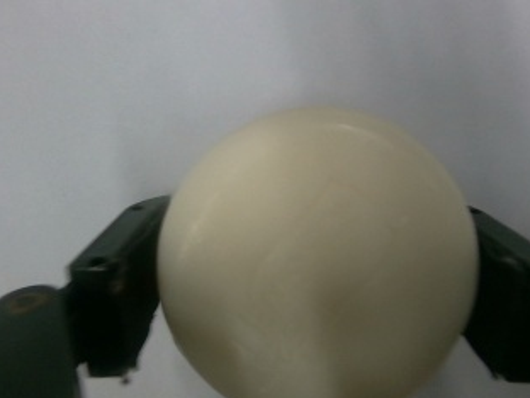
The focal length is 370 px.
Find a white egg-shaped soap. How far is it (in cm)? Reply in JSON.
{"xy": [318, 272], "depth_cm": 6.1}
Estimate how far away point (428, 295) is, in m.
0.06
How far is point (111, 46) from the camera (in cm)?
10.4
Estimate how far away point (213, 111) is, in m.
0.10
